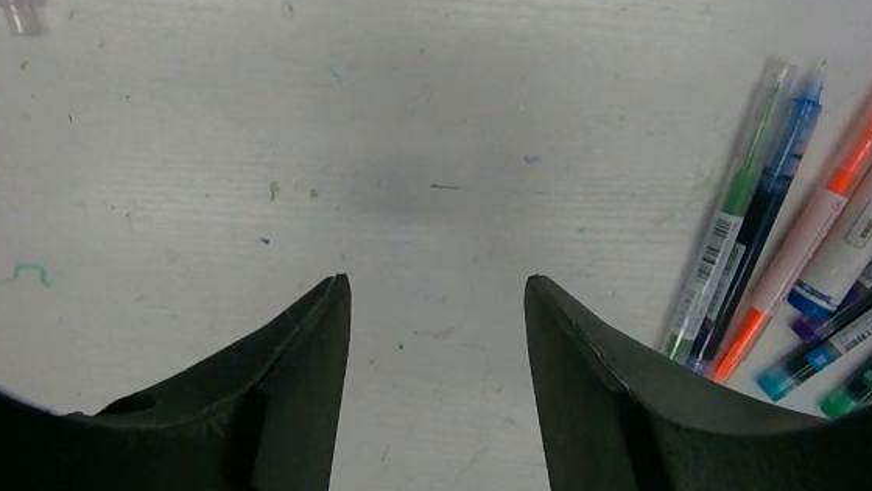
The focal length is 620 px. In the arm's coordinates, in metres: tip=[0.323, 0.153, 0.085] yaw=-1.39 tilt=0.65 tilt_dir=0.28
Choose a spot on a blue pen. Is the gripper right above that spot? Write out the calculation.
Blue pen: pixel (805, 109)
Spot straight below the gripper: (453, 191)
Gap right in the picture: about 0.117 m
Gap up in the picture: about 0.032 m
Picture right, in the arm's axes = (cos(yaw), sin(yaw)) = (cos(-1.39), sin(-1.39)) = (0.180, -0.984)
Picture up, in the arm's axes = (-sin(yaw), cos(yaw)) = (0.984, 0.180)
Move = gap right * picture right + gap up * picture up = 0.117 * (0.180, -0.984) + 0.032 * (0.984, 0.180) = (0.053, -0.109) m
Target = tip + move = (0.323, 0.153) + (0.053, -0.109) = (0.376, 0.044) m
Distance to move = sqrt(0.053^2 + (-0.109)^2) = 0.121 m
Lined up (within 0.02 m)? 0.121 >= 0.02, so no
